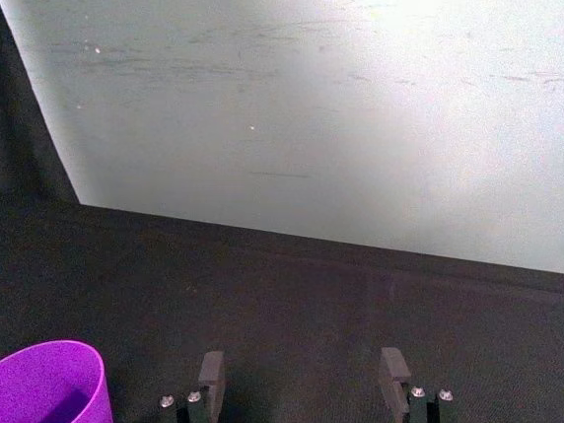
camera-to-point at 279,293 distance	36.0 cm
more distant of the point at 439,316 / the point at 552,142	the point at 552,142
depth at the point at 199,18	67.1 cm
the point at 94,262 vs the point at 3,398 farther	the point at 94,262
